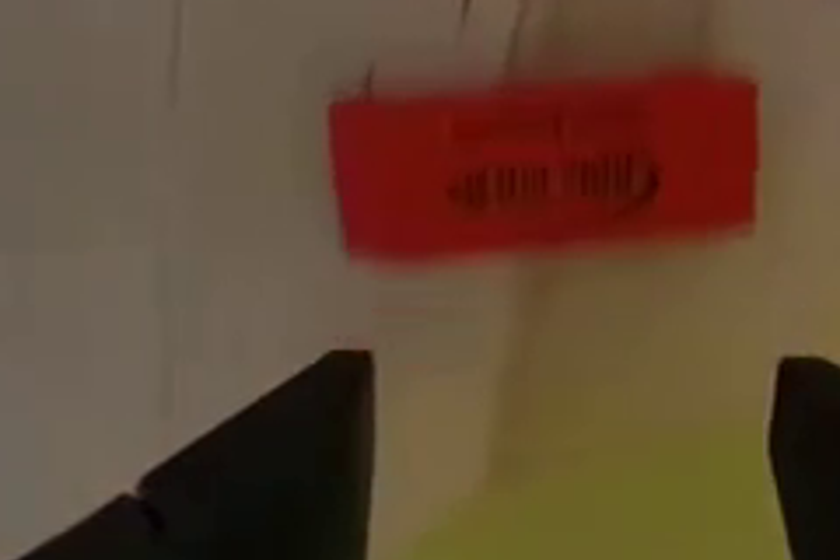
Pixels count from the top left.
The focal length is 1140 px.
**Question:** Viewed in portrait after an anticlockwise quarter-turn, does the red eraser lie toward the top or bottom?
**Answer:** Top

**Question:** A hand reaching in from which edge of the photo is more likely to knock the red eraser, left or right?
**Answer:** Right

